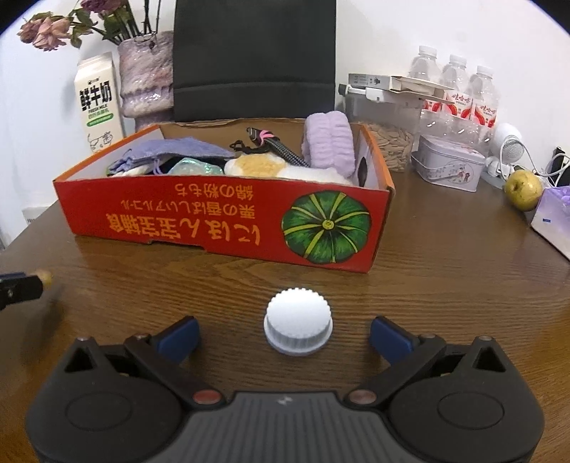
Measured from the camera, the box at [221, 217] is 183 mm away.
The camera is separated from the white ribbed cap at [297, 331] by 138 mm.
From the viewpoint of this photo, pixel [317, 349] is 145 mm away.
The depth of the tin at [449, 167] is 320 mm.
